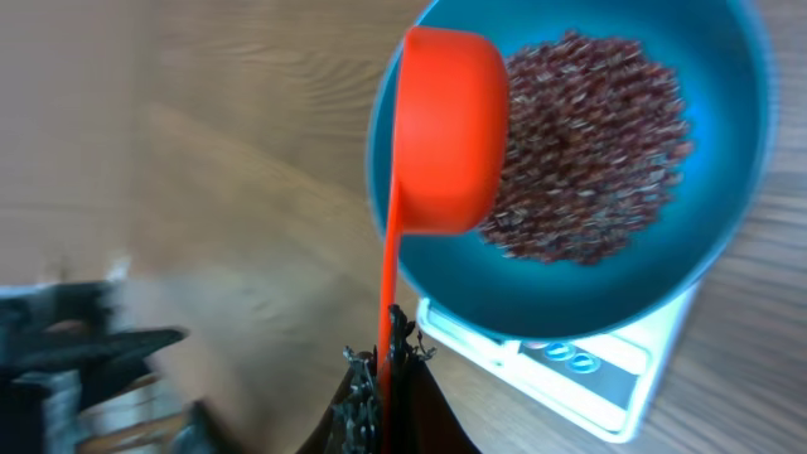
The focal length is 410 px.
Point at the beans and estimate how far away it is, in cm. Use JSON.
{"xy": [593, 139], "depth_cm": 20.0}
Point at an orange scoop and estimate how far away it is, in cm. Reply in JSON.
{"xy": [449, 139], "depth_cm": 10.0}
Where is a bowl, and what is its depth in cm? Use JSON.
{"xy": [745, 150], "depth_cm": 13.3}
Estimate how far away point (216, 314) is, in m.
0.556
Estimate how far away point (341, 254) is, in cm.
39.3
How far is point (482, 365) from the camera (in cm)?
27.6
